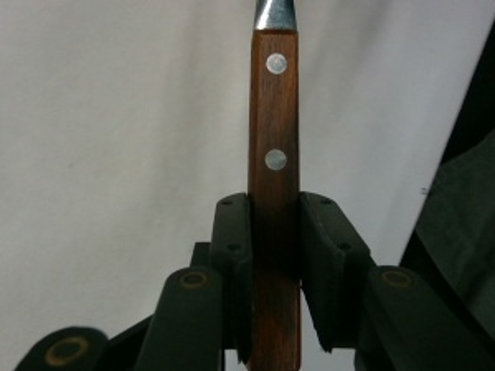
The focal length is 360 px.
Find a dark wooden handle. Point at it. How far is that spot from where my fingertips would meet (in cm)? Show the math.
Where the fingertips would meet: pixel (276, 218), depth: about 11.2 cm
Dark wooden handle: pixel (274, 180), depth: about 8.9 cm
Forward = object depth - fingertip depth = 8.9 - 11.2 = -2.3 cm
Right of the fingertips: about -0.3 cm
Down from the fingertips: about -1.1 cm
Distance = sqrt(forward^2 + right^2 + down^2) = sqrt((-2.3)^2 + (-0.3)^2 + (-1.1)^2) = 2.6 cm
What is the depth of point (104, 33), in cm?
13.7
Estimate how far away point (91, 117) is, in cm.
13.7
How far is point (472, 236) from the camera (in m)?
0.236
